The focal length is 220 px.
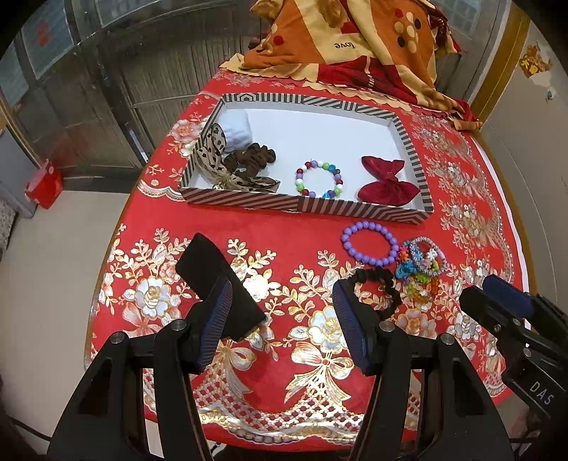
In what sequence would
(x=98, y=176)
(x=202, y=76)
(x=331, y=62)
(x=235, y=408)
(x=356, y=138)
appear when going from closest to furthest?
(x=235, y=408) → (x=356, y=138) → (x=331, y=62) → (x=202, y=76) → (x=98, y=176)

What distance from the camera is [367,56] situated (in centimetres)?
41.6

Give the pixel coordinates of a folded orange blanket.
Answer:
(355, 46)

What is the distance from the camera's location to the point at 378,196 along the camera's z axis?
263 millimetres

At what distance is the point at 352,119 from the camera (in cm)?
36.4

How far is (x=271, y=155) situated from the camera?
0.299m

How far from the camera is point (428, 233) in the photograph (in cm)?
26.7

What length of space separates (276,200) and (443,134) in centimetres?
47.6

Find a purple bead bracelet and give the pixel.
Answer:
(369, 243)

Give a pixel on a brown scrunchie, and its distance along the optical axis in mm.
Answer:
(254, 160), 283 mm

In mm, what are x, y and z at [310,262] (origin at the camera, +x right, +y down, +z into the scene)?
(33, 34, 245)

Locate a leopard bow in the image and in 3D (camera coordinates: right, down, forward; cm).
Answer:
(214,160), at (-8.8, -9.5, 27.0)

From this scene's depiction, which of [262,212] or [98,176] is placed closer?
[262,212]

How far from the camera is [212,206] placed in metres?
0.273

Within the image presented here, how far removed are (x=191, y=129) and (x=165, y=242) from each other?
0.217 m

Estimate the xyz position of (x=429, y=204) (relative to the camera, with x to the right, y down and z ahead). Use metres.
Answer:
(0.200, -0.037, 0.245)

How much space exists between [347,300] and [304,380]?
14.9 centimetres

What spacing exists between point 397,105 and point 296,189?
0.397 m

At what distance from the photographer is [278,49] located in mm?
433

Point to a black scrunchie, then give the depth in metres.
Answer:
(376, 291), 0.231 metres

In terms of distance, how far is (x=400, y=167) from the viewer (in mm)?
283

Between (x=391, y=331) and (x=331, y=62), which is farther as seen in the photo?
(x=331, y=62)

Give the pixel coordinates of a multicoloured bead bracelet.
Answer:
[318, 179]
